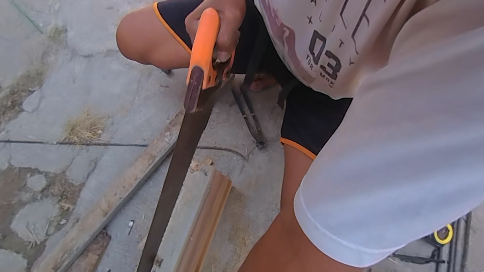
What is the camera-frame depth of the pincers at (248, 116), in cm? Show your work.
Opposite edges: (235, 85), (264, 147)
Real size parallel to the image plane ≈ 22.6 cm
Size in the image = √((264 - 235)² + (147 - 85)²) = 68 px
Focal length ≈ 230 px
Distance = focal length · real size / size in the image = 230 · 22.6 / 68 = 76.4 cm
